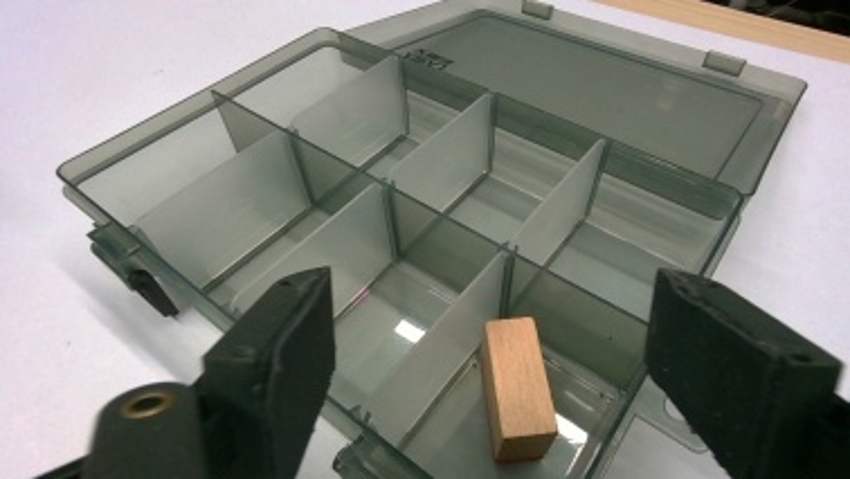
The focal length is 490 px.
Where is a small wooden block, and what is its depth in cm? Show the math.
Position in the image: (516, 390)
Edge pixels: (508, 320), (528, 460)
Size in pixels = √((528 − 508)² + (460 − 320)²) = 141 px
Physical size ≈ 4.0 cm
Depth = focal length × physical size / size in pixels = 490 × 4.0 / 141 = 13.9 cm
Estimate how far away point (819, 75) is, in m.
0.27
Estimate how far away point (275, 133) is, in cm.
17.6
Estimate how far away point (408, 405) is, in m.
0.14
